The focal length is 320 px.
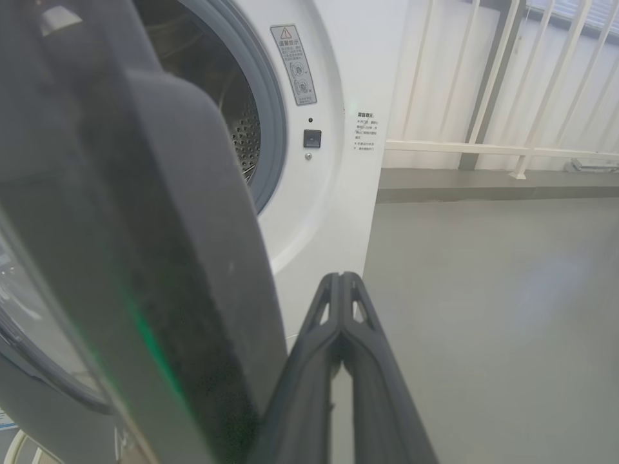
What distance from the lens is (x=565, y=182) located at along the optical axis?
4.651ft

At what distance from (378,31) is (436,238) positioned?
35.51 inches

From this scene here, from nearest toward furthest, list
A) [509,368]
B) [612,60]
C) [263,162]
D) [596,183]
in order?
1. [263,162]
2. [509,368]
3. [612,60]
4. [596,183]

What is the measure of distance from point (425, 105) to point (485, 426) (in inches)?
47.00

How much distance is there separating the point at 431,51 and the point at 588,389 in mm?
1216

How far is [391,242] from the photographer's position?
1.06 m

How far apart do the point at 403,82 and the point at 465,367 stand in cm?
106.0

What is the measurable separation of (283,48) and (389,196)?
1.09 metres

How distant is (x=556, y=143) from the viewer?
131.4 centimetres

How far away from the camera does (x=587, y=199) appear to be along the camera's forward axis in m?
1.50

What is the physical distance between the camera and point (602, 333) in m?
0.72

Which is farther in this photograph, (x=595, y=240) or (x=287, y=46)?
(x=595, y=240)

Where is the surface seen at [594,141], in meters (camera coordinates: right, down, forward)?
(1.385, -0.442, 1.343)

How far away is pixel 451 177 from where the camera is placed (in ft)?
4.82

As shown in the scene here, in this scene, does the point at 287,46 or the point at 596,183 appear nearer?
the point at 287,46

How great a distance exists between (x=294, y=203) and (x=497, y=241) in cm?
97.5

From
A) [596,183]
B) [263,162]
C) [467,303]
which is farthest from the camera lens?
[596,183]

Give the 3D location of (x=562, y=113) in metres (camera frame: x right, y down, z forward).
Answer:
(1.111, -0.523, 1.236)

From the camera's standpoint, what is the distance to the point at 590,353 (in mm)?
667

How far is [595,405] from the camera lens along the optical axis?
557mm

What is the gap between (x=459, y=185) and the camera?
139.5 centimetres

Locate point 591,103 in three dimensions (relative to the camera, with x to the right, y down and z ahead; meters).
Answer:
(1.251, -0.575, 1.221)
